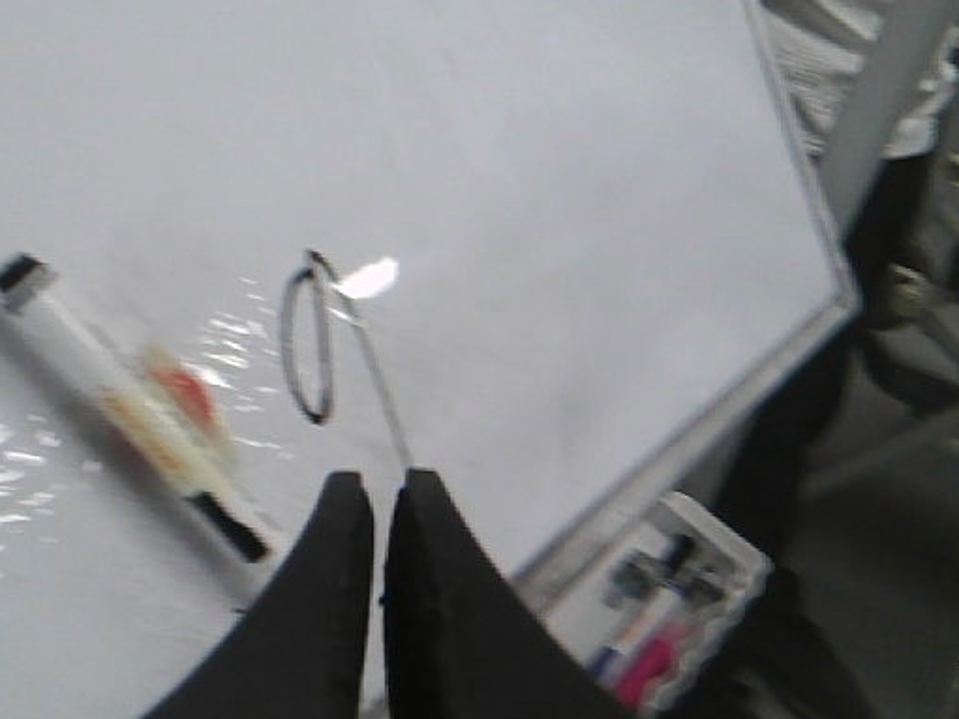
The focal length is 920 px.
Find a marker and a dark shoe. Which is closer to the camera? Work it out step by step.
Marker: pixel (53, 320), depth ≈ 27.9 cm
Dark shoe: pixel (779, 641), depth ≈ 133.0 cm
Compare the depths: 27.9 < 133.0
Closer: marker
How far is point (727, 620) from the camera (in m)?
0.619
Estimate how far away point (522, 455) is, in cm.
41.4
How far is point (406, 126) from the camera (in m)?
0.400
